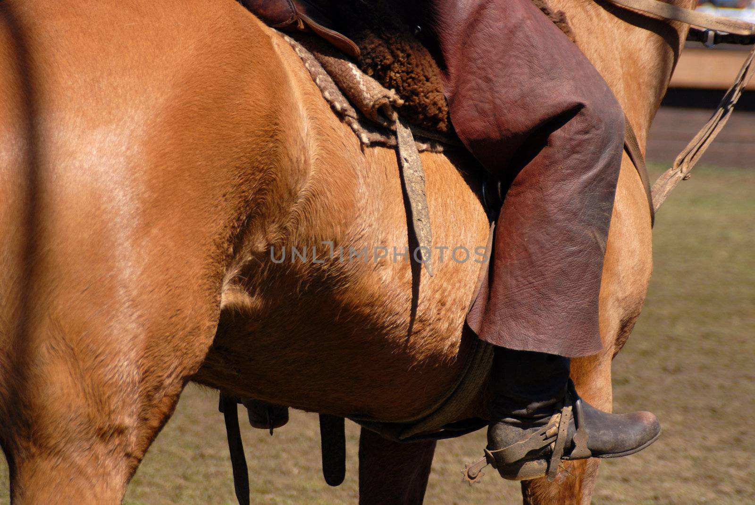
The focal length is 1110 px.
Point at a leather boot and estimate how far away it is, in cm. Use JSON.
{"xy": [553, 419], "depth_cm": 188.2}
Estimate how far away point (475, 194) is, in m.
1.801
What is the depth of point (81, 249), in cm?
134.2
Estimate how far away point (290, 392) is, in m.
1.766
